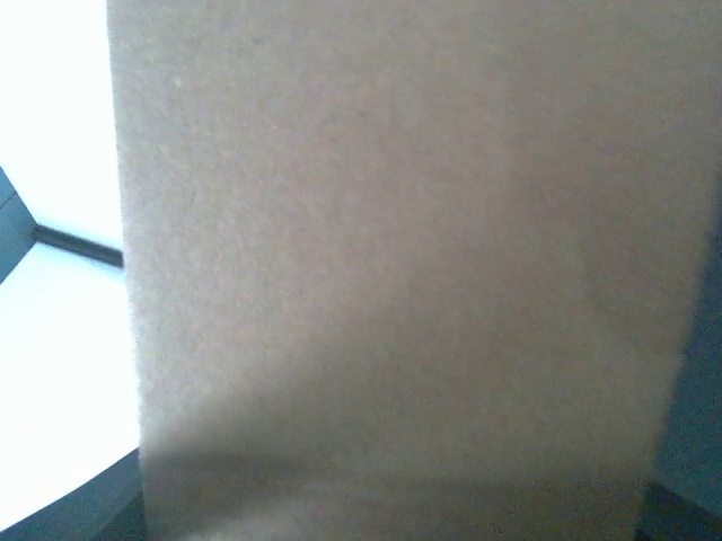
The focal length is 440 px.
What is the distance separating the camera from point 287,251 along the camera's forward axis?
0.170ft

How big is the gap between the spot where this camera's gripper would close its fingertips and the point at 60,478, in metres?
0.862

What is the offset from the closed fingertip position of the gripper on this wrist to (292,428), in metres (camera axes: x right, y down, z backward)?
(-0.011, -0.013, 0.039)

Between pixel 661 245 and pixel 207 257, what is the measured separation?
0.052 m

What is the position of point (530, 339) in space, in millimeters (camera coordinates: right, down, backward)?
(20, 8, -51)

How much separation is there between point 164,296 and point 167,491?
2.8cm

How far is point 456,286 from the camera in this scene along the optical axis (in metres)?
0.051

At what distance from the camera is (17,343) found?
0.809 meters

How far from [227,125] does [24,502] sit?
0.910 meters

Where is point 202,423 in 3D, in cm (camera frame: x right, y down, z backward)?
(-2.0, 2.0, -5.8)

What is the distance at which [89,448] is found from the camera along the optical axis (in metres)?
0.764

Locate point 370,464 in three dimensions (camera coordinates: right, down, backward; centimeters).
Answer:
(0.2, 2.5, -5.7)

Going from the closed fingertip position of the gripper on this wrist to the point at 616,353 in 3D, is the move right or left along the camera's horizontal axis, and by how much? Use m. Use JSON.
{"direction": "right", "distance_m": 0.028}

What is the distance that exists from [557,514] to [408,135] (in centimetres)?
5.1

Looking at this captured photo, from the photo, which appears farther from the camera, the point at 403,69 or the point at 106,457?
the point at 106,457

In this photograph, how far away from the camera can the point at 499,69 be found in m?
0.046

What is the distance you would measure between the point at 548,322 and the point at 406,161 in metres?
0.025

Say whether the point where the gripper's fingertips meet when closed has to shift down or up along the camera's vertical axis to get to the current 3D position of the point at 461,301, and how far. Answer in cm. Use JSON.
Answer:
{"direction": "up", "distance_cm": 3.0}

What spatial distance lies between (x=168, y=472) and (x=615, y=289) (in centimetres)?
6.2

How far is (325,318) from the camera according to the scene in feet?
0.175

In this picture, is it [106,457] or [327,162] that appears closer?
[327,162]

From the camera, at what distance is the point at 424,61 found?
0.046m

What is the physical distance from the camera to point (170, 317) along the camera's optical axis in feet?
0.180

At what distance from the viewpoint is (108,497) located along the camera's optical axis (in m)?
0.060
